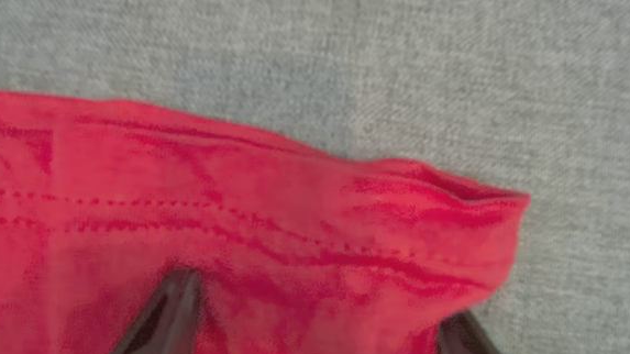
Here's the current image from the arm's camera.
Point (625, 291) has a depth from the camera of 11.5 cm.
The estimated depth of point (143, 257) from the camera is 11.0 cm.
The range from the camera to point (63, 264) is 11.0 cm.
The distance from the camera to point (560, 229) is 11.7 cm.
